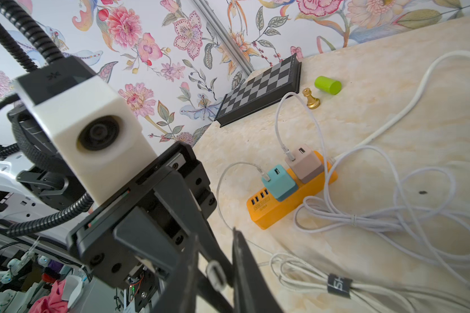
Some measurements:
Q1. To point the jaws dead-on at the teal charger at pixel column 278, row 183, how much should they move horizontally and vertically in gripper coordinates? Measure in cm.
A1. Right by 9.8 centimeters / down by 10.6 centimeters

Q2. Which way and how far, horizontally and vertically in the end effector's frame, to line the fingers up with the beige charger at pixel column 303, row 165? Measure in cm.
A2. Right by 13.3 centimeters / down by 7.7 centimeters

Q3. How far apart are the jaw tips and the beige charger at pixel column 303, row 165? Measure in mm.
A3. About 236 millimeters

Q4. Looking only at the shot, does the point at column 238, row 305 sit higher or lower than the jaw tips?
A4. Lower

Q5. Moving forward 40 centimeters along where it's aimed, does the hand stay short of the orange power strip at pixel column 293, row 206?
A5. No

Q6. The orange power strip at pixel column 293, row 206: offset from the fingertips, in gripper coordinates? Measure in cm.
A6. Right by 13.2 centimeters / down by 15.4 centimeters / forward by 17.7 centimeters

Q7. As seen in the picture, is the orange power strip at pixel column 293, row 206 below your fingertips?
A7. No

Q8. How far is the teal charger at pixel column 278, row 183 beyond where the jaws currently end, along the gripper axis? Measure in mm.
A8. About 174 millimeters

